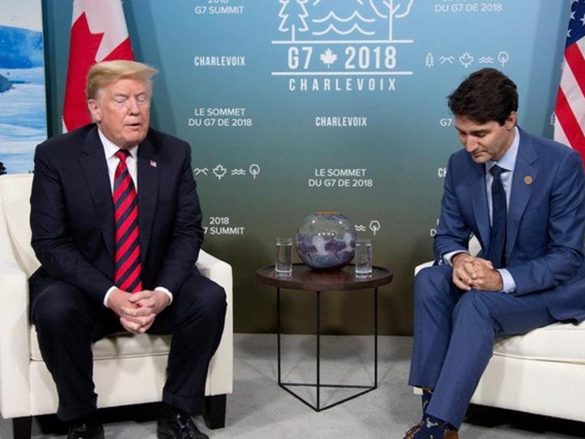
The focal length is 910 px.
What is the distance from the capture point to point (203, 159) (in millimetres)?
4694

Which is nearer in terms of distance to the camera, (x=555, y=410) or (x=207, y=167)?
(x=555, y=410)

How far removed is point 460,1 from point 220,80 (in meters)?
1.25

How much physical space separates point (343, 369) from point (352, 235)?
0.74 m

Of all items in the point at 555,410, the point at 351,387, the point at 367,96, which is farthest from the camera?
the point at 367,96

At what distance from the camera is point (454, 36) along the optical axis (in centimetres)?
450

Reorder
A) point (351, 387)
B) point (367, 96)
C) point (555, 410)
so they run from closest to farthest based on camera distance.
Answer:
point (555, 410), point (351, 387), point (367, 96)

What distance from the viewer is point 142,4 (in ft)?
15.1

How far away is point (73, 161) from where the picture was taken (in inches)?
127

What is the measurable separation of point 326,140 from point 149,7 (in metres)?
1.11

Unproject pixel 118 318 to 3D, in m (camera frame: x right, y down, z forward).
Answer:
(-0.61, 0.35, 3.22)

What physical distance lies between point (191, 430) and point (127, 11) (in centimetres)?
231

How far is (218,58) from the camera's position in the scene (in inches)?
182

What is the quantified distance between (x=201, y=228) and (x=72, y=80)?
4.64 feet

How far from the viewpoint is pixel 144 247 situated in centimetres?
327

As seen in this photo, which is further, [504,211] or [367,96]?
[367,96]

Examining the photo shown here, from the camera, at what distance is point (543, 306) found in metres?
3.07

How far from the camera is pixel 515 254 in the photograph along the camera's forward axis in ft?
10.5

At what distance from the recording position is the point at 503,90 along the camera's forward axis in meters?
2.98

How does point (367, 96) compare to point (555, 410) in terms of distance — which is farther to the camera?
point (367, 96)

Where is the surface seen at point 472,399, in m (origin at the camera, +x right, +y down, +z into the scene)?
(0.64, 0.64, 3.25)

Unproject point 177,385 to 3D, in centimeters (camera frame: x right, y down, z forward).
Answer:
(-40, 57, 316)

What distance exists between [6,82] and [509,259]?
9.10 ft
